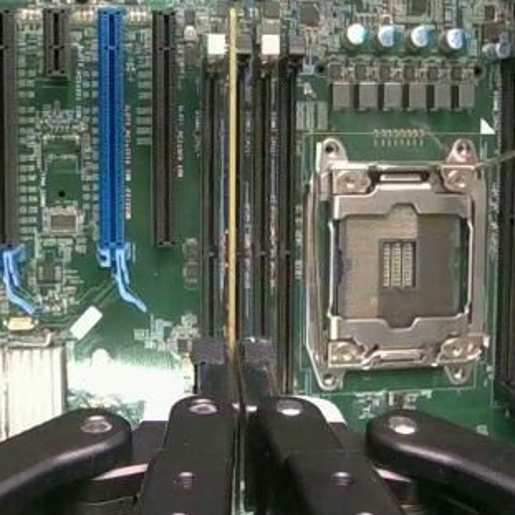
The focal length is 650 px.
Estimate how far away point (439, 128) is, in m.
0.268
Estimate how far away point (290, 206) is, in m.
0.261
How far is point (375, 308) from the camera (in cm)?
26.5
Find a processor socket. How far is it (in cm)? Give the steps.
Position in the image: (396, 254)
Edge pixels: (395, 163), (395, 366)
Apparent size = 366 - 163 = 203 px
True size: about 8.3 cm
Depth = focal length * true size / apparent size = 650 * 8.3 / 203 = 26.6 cm
